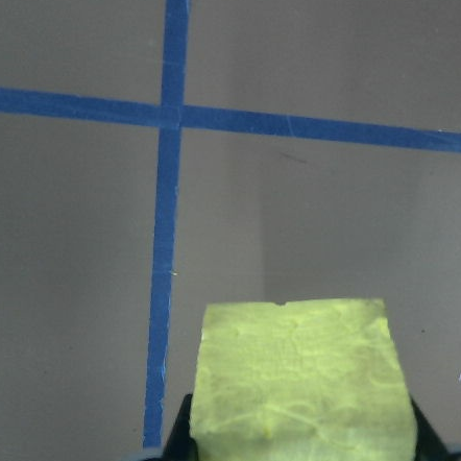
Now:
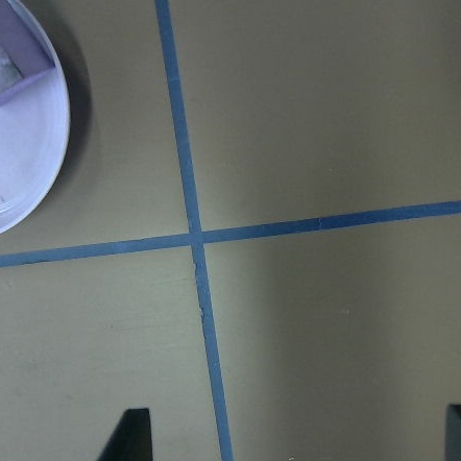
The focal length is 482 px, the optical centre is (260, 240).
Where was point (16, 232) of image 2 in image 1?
out of view
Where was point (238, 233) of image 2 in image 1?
out of view
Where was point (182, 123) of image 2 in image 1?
out of view
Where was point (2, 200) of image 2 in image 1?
out of view
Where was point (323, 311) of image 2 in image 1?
out of view
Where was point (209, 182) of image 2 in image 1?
out of view
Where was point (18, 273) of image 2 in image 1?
out of view
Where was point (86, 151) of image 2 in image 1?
out of view
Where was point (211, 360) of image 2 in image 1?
out of view
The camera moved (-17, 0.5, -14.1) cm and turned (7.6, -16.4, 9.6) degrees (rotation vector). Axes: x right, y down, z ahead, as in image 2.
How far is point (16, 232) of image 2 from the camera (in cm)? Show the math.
In image 1: out of view, so can't triangulate
Depth: about 38.4 cm
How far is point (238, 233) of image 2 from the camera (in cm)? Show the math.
In image 1: out of view, so can't triangulate
Depth: about 37.7 cm
